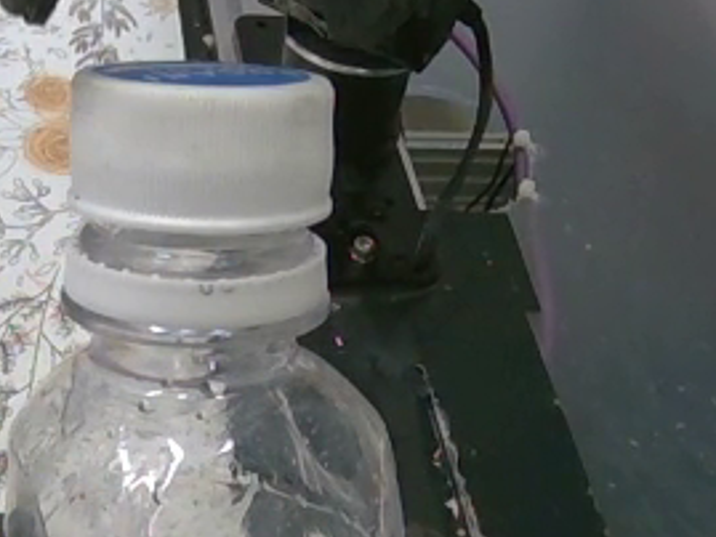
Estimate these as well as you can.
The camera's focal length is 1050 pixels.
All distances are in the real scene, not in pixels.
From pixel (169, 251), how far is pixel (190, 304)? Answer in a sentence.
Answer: The segment joining pixel (169, 251) and pixel (190, 304) has a length of 0.006 m.
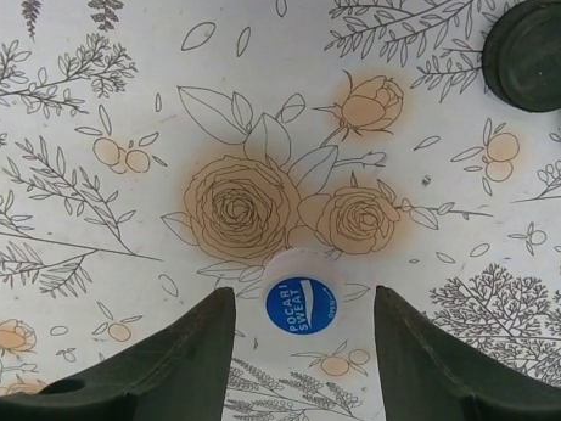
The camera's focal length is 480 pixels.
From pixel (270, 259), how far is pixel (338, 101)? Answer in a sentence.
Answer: The segment joining pixel (270, 259) and pixel (338, 101) has a length of 0.062 m.
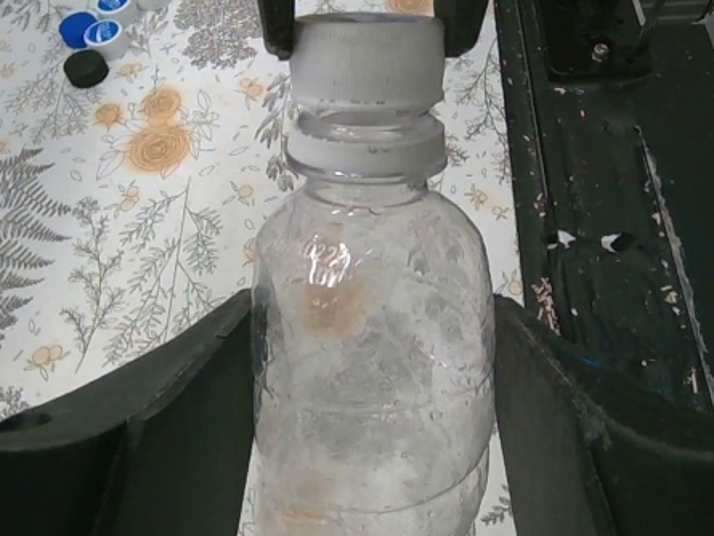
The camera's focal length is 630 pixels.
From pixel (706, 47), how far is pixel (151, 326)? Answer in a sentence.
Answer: The segment joining pixel (706, 47) and pixel (151, 326) has a length of 0.410 m.
